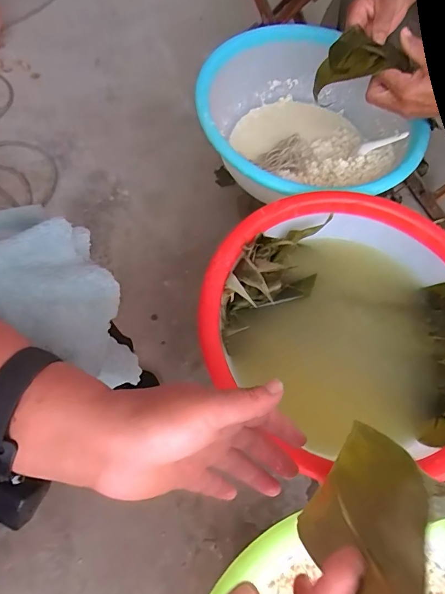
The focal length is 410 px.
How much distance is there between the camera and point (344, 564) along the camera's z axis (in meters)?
0.187

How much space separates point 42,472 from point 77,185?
36.42 inches

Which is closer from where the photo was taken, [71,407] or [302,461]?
[71,407]

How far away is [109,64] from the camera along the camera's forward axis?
1299 millimetres

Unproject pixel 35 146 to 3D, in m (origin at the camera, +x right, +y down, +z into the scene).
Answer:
(-0.504, -0.406, 1.091)

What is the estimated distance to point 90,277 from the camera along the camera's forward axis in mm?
348

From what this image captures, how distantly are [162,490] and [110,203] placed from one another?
839mm

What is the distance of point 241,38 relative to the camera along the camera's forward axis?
0.671m

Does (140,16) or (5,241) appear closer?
(5,241)

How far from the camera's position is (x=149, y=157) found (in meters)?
1.041

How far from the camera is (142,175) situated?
3.371 ft

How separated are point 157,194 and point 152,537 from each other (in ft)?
2.440

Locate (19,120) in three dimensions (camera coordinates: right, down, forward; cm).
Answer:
(-60.3, -52.4, 120.3)

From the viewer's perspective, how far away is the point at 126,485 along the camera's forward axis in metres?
0.249

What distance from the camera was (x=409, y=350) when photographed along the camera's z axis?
0.539 m

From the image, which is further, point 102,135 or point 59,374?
point 102,135

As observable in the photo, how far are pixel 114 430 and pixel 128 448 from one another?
0.013 m

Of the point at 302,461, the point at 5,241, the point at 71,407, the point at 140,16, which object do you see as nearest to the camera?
the point at 71,407

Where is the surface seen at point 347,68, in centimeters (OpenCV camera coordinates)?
(15.5, -28.4, 50.2)

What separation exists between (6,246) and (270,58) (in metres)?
0.613

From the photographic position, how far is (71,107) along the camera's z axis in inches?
47.01

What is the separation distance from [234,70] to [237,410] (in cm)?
64.8

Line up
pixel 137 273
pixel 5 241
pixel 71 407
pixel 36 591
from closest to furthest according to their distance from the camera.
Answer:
pixel 71 407
pixel 5 241
pixel 36 591
pixel 137 273
